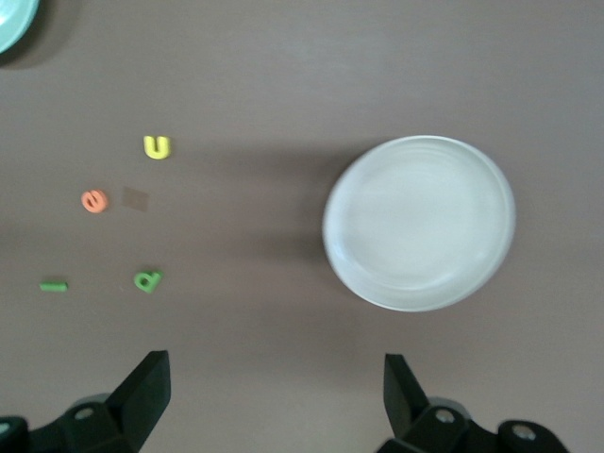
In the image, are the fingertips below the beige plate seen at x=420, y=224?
Yep.
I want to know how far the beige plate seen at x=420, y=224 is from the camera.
Approx. 40.9 centimeters.
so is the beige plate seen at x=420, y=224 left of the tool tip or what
Nope.
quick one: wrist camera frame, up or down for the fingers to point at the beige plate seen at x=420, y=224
Up.
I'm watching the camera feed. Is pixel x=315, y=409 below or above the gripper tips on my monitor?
Below.
